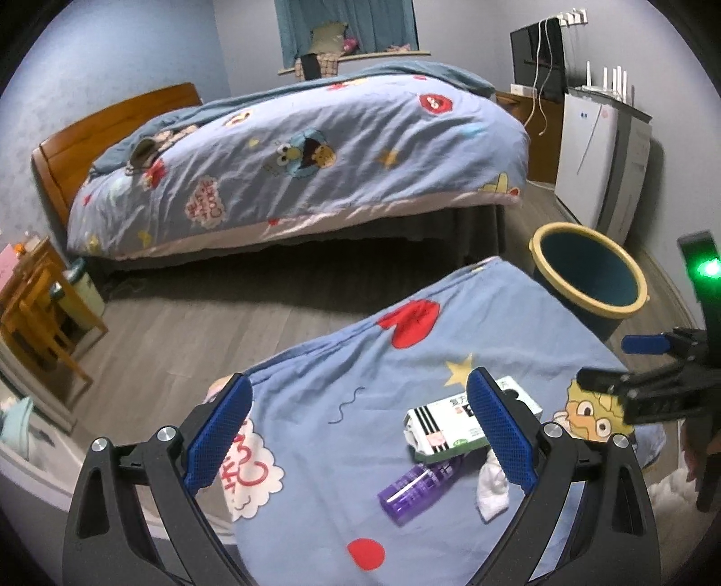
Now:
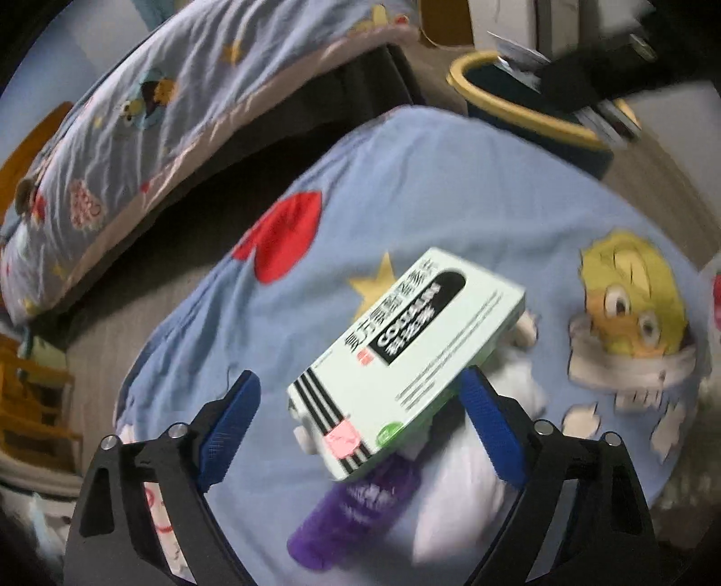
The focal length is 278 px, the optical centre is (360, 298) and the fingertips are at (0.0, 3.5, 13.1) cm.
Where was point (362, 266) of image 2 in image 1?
[455, 357]
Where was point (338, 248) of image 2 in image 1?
[443, 342]
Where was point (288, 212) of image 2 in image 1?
[418, 310]
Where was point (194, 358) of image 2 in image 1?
[333, 375]
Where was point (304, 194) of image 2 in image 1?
[429, 302]
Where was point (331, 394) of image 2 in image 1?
[435, 419]
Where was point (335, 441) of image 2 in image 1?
[431, 438]
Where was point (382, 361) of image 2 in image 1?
[467, 414]
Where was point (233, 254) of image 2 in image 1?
[377, 321]
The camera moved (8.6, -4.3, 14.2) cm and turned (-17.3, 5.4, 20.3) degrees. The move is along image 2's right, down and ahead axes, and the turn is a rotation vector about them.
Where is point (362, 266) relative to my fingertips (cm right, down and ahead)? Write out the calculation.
In image 1: (455, 357)
Lens distortion: too large to triangulate
Depth by eye ≈ 19.3 cm
Right of the camera = (x − centre x) × depth ÷ focal length = (362 − 360) × 19.3 ÷ 278 = 0.1 cm
Down from the camera = (y − centre y) × depth ÷ focal length = (266 − 298) × 19.3 ÷ 278 = -2.2 cm
Offset = (right, down, depth) − fingertips = (0.1, -2.2, 19.3) − (0.0, 3.5, 13.1) = (0.1, -5.7, 6.2) cm
Is that point where the fingertips would close? no
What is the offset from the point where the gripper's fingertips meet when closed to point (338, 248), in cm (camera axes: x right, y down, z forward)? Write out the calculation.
In image 1: (443, 342)
Lens distortion: too large to triangulate
Depth by eye ≈ 20.5 cm
Right of the camera = (x − centre x) × depth ÷ focal length = (338 − 360) × 20.5 ÷ 278 = -1.6 cm
Down from the camera = (y − centre y) × depth ÷ focal length = (248 − 298) × 20.5 ÷ 278 = -3.7 cm
Offset = (right, down, depth) − fingertips = (-1.6, -3.7, 20.5) − (0.0, 3.5, 13.1) = (-1.6, -7.2, 7.4) cm
Is that point where the fingertips would close? no
